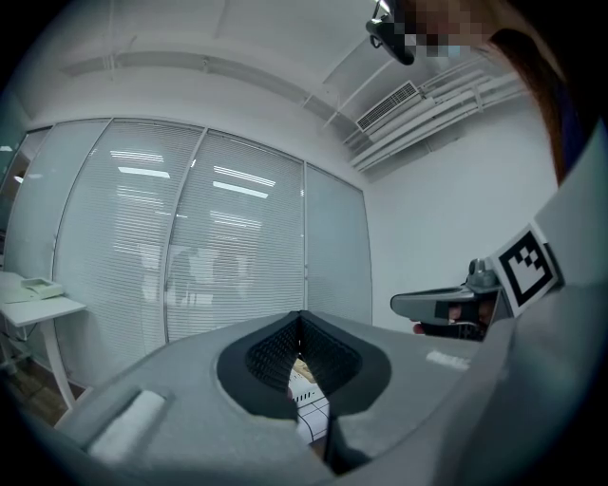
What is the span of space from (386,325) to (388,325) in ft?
0.089

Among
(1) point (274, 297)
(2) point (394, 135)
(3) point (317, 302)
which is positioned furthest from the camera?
(2) point (394, 135)

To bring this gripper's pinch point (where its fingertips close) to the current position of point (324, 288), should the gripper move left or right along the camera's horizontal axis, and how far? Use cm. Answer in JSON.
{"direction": "right", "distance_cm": 18.9}

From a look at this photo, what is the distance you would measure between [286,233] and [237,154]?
840mm

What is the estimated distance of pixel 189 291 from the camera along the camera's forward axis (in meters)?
0.759

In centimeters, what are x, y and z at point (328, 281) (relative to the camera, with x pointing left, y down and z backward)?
(-23.9, 39.5, -135.4)

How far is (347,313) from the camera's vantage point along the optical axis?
1.410 m

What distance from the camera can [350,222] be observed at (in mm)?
1701

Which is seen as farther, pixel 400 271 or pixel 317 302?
pixel 400 271

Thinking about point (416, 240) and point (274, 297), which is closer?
point (274, 297)

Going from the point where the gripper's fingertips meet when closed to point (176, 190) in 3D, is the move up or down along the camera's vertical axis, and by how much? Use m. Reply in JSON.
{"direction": "up", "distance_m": 0.420}

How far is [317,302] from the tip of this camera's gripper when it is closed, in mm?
1253

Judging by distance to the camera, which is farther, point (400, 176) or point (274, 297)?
point (400, 176)

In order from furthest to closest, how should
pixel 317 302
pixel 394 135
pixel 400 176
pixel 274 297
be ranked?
pixel 400 176 → pixel 394 135 → pixel 317 302 → pixel 274 297

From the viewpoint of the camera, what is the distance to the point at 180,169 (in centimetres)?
82.5

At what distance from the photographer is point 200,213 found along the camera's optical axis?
2.894 feet

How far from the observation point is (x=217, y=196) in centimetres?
96.2

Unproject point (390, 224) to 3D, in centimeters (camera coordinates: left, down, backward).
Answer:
(-118.2, -22.5, -176.3)

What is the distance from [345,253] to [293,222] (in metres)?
0.698

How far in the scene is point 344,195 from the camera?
175.1cm

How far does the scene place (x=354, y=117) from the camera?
168.3 centimetres

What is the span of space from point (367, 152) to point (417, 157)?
2.392ft

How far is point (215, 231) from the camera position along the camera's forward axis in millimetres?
919

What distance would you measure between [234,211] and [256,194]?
241mm

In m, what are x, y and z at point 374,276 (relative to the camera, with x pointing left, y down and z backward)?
(-0.948, 0.478, -1.769)

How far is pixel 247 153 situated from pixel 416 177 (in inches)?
80.74

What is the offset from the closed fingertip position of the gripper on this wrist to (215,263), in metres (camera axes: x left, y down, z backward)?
(0.611, 0.100, -0.772)
